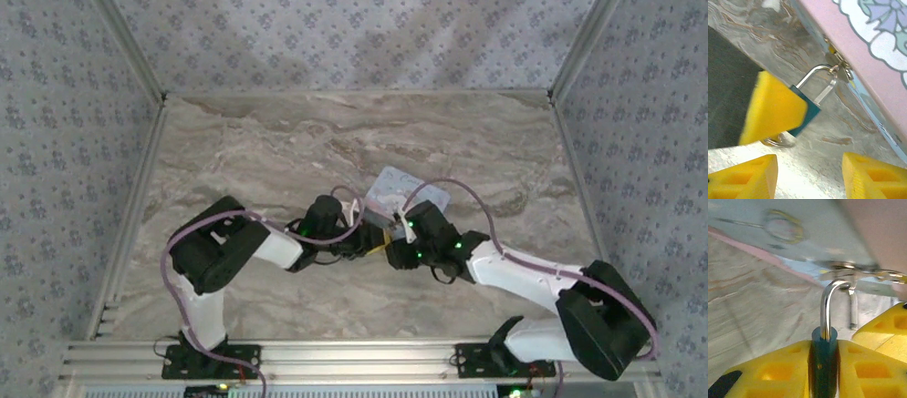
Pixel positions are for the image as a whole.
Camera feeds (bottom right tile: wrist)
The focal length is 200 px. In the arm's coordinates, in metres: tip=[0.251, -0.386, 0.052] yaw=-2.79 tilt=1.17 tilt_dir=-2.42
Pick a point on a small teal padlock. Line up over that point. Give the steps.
Small teal padlock: at (824, 338)
Going straight down, the gripper lands at: (765, 337)
Gap right in the picture ~ -0.010 m (measured parallel to the ground, though from here the point appears right of the landing spot)
Gap up in the picture ~ 0.011 m
Picture right, in the arm's axes = (cos(yaw), sin(yaw)) = (cos(-2.79), sin(-2.79)) = (-0.939, -0.344)
Picture up, in the arm's axes = (-sin(yaw), cos(yaw)) = (0.344, -0.939)
Move = gap right * picture right + gap up * picture up = -0.010 * (-0.939, -0.344) + 0.011 * (0.344, -0.939) = (0.013, -0.007) m
Target = tip + move = (0.251, -0.386) + (0.013, -0.007) = (0.264, -0.393) m
Length of the move = sqrt(0.013**2 + (-0.007)**2) = 0.015 m
Lined up to begin with (within 0.02 m)? 0.015 < 0.02, so yes
